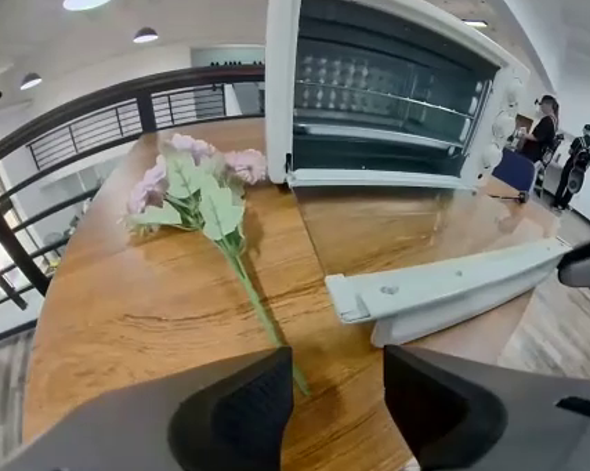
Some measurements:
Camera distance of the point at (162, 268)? 0.192 meters.
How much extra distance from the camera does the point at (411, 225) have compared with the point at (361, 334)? My estimate is 0.103 meters.
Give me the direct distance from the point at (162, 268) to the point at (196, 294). My estimate is 0.055 meters.
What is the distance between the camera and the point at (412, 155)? 0.318 meters.
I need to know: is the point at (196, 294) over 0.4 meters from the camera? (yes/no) no
